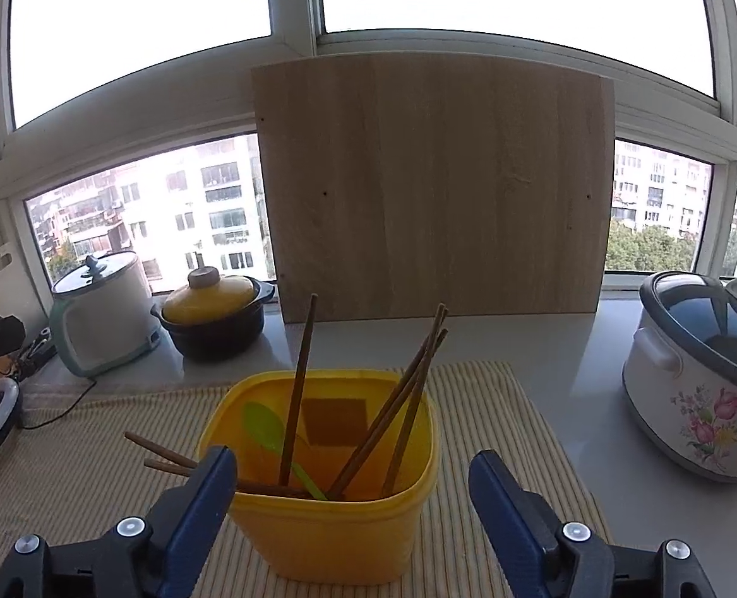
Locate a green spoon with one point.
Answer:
(266, 427)

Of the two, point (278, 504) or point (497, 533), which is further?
point (278, 504)

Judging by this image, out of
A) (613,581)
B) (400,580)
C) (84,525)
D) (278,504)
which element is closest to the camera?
(613,581)

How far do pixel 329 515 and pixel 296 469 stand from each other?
0.090 meters

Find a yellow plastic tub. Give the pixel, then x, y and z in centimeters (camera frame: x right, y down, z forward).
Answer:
[347, 532], at (-1.1, 12.5, 18.3)

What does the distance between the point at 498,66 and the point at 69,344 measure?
0.750 meters

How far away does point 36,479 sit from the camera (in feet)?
1.023

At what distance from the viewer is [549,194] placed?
545 millimetres

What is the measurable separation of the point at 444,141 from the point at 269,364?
1.328 feet

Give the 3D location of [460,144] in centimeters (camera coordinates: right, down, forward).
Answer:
(13.3, -22.5, 52.0)

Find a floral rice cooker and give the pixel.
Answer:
(718, 374)

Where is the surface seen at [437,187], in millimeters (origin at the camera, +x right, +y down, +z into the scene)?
(100, -164, 545)

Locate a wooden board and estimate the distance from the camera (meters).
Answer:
(434,185), 0.544 meters

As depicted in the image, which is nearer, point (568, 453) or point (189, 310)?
point (568, 453)

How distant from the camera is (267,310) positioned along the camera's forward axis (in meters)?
0.675

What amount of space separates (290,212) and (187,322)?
21.7 cm

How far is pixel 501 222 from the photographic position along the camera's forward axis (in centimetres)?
56.4

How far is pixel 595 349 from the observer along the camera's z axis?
0.521 metres

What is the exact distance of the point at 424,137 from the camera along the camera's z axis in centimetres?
51.7

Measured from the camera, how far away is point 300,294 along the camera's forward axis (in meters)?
0.611

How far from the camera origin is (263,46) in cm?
48.2
